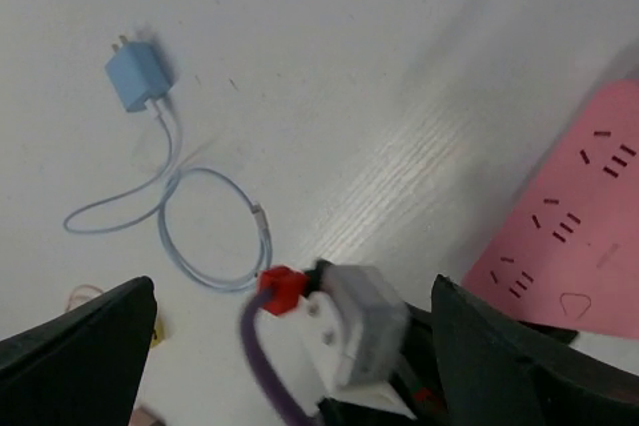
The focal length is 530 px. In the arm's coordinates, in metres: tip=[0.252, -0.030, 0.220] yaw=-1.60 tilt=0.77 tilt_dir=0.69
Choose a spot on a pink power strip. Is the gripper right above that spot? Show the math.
Pink power strip: at (607, 248)
Spot straight below the gripper: (492, 162)
Gap right in the image ≈ 0.070 m
Gap up in the image ≈ -0.033 m
Image right, in the arm's axes = (cos(yaw), sin(yaw)) = (cos(-1.60), sin(-1.60)) = (-0.029, -1.000)
Image up, in the arm's axes = (-sin(yaw), cos(yaw)) = (1.000, -0.029)
Move = gap right × image right + gap up × image up = 0.070 × (-0.029, -1.000) + (-0.033) × (1.000, -0.029) = (-0.035, -0.069) m
Target = tip + move = (0.252, -0.030) + (-0.035, -0.069) = (0.217, -0.099) m
Distance to move = √((-0.035)² + (-0.069)²) = 0.077 m
Lined up (within 0.02 m)? 0.077 ≥ 0.02, so no
